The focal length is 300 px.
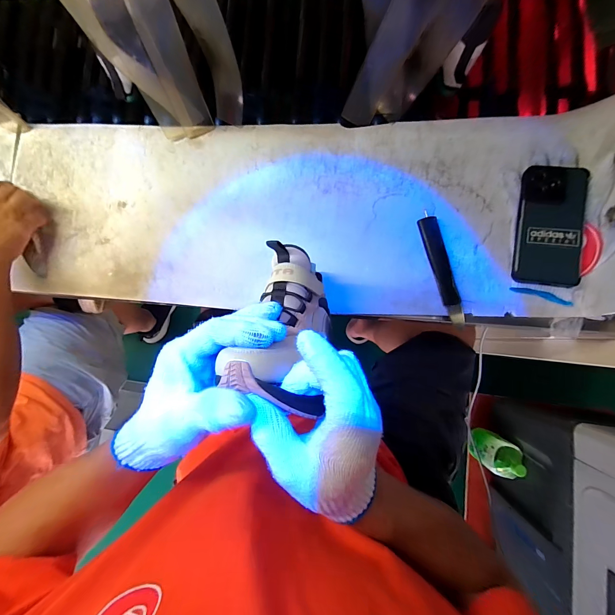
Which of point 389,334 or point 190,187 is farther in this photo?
point 389,334

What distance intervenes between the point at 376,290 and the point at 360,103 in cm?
27.1

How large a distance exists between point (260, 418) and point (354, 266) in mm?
289

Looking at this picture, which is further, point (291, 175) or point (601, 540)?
point (601, 540)

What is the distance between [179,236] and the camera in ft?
1.582

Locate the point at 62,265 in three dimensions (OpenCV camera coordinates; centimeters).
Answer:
(-40.6, -7.0, 49.9)

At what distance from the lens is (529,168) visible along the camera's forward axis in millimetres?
428

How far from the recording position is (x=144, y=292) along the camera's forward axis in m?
0.482

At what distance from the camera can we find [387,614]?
0.684 feet

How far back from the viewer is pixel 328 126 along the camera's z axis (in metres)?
0.473

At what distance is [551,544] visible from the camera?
2.193ft

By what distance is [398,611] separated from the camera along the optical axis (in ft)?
0.703

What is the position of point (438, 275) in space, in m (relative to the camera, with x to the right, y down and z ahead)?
(0.188, -0.045, 0.433)

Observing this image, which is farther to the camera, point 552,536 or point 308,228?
point 552,536

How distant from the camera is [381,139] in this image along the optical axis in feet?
1.521

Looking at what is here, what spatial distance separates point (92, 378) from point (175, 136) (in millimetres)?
569

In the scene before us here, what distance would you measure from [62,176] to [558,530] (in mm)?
1205

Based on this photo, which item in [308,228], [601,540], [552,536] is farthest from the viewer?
[552,536]

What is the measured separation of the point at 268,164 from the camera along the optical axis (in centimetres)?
48.1

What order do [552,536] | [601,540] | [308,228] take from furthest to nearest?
[552,536] → [601,540] → [308,228]

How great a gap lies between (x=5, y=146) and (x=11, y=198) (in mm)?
173

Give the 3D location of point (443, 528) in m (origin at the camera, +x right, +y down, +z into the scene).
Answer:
(0.143, 0.232, 0.316)

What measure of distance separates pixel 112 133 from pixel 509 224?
651 mm
